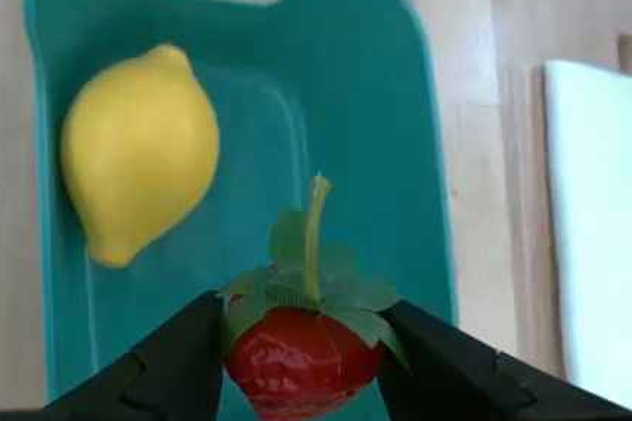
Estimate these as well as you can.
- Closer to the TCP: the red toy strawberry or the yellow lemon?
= red toy strawberry
